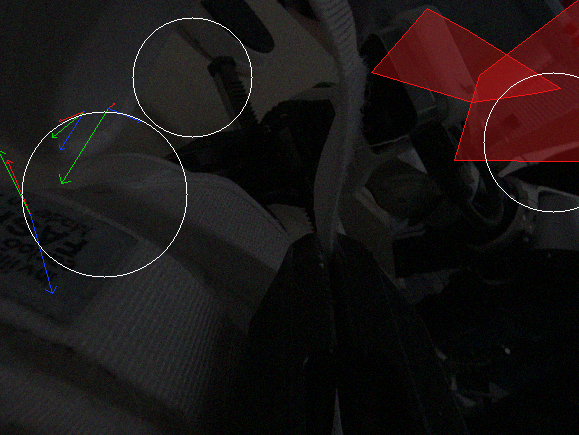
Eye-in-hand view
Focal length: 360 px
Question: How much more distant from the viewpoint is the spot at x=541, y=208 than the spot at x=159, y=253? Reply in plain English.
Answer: The spot at x=541, y=208 is farther by 21.9 cm.

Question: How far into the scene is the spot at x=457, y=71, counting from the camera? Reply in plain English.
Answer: 13.2 cm, roughly.

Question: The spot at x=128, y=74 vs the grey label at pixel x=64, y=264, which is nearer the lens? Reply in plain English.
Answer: Closer: the grey label at pixel x=64, y=264

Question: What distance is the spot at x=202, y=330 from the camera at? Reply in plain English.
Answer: The depth is 6.8 cm.

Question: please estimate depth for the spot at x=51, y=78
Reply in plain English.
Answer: 8.2 cm from the camera.

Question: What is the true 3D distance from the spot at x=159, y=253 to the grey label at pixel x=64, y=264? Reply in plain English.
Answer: Roughly 1.8 cm.

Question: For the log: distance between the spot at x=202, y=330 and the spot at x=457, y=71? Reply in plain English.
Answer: Close to 12.8 cm.

